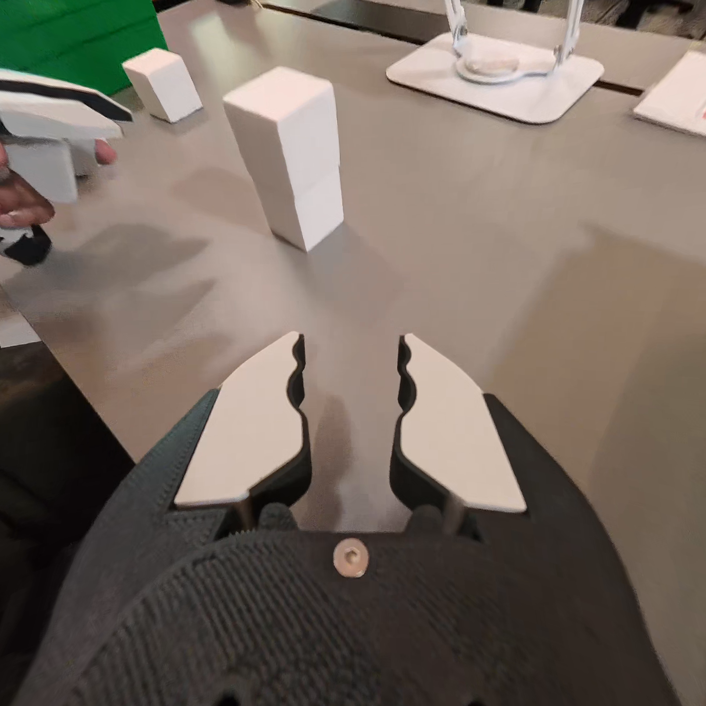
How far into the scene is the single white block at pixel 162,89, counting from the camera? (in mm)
340 mm
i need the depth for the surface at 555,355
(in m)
0.193 m
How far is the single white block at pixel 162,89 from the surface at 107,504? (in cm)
46.5 cm
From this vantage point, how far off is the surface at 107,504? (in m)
0.061 m
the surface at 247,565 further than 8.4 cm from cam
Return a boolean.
false
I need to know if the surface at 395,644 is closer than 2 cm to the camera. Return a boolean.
false
